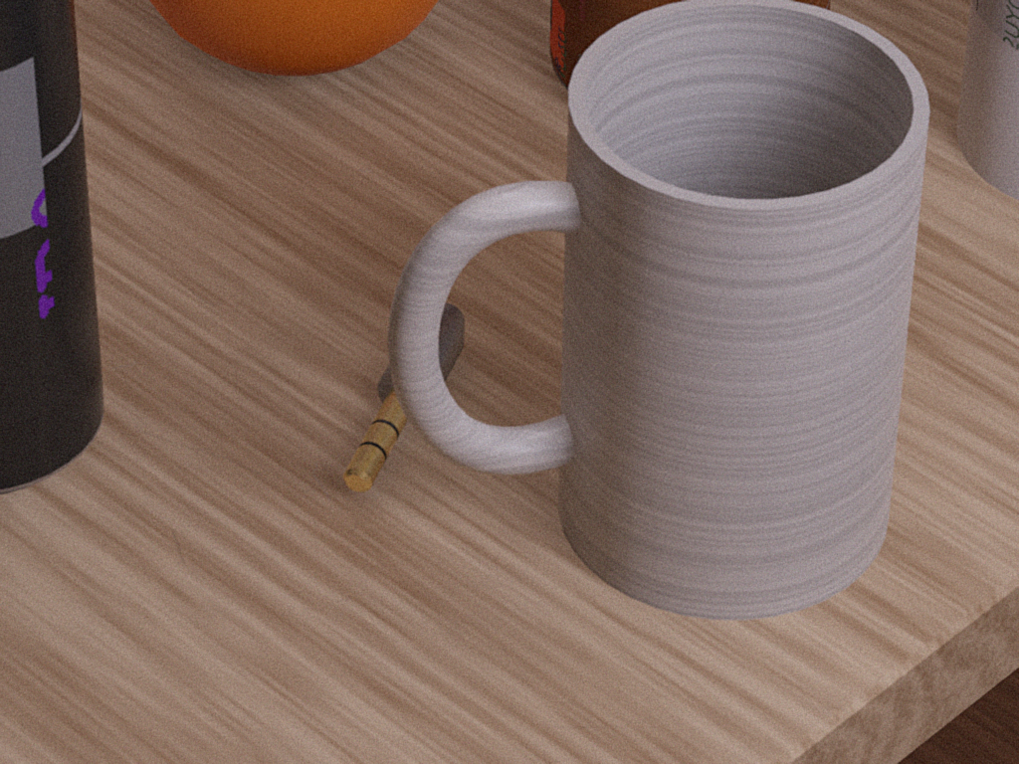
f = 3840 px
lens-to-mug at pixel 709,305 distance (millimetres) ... 724
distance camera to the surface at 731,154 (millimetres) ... 782
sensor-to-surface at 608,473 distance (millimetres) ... 765
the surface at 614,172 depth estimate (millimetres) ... 718
